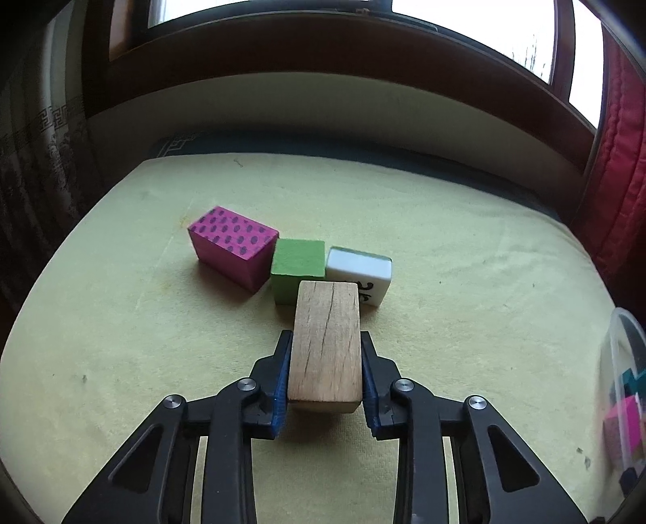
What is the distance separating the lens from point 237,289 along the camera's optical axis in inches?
6.06

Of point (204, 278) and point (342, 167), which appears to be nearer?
point (204, 278)

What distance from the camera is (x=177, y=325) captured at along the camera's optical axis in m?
0.13

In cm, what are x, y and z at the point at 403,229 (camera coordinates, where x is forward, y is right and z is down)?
(20.9, 7.1, -3.8)

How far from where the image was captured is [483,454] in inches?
1.63

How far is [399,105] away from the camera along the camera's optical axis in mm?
312

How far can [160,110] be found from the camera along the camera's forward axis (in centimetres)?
30.9

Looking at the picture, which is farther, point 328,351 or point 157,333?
point 157,333

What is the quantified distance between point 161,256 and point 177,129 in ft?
1.10

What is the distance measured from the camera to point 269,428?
64mm

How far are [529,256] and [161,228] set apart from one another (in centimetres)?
38.4

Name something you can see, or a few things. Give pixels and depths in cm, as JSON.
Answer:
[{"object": "green cube", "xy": [297, 268], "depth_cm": 13.2}, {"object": "plain wooden block", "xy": [326, 343], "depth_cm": 10.1}, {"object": "white mahjong tile", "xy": [359, 272], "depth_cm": 13.6}, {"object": "magenta dotted block", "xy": [232, 246], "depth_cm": 13.8}]

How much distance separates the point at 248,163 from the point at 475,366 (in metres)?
0.31

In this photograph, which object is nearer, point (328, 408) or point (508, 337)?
point (328, 408)

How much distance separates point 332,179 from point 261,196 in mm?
81

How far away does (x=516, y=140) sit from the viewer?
0.31m

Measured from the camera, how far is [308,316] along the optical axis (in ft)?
0.36

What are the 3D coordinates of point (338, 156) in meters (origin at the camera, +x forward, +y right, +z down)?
(0.300, 0.021, -0.152)
